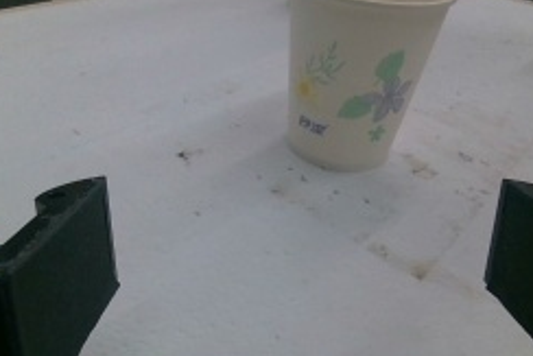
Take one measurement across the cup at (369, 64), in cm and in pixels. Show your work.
True span ~ 5.7 cm
Endpoints: (292, 63), (425, 65)
Span in the image = sqrt((425 - 292)**2 + (65 - 63)**2) = 133 px
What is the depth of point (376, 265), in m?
0.18
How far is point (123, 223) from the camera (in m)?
0.19
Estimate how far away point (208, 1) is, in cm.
44.2
